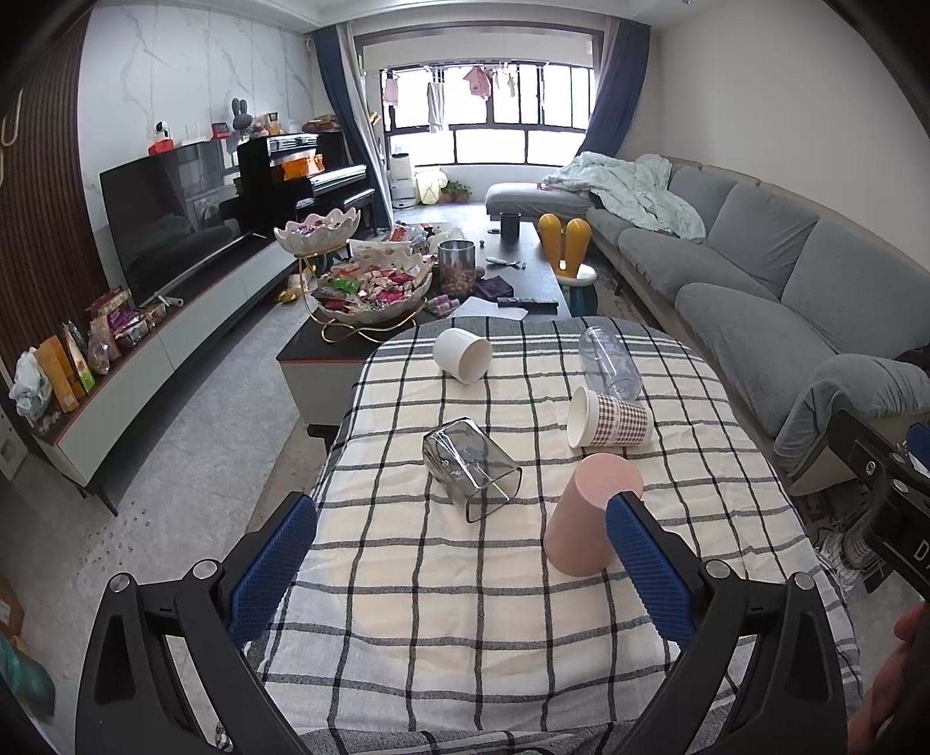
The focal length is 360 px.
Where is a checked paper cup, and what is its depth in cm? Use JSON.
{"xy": [608, 417], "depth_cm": 37.3}
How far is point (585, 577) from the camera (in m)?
0.288
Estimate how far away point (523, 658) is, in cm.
23.5
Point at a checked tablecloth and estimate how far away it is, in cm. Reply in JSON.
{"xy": [407, 581], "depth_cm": 29.5}
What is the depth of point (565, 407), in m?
0.469
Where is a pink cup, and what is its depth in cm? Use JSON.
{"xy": [590, 514], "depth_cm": 24.3}
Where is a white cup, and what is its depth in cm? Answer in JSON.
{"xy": [462, 353], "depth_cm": 47.1}
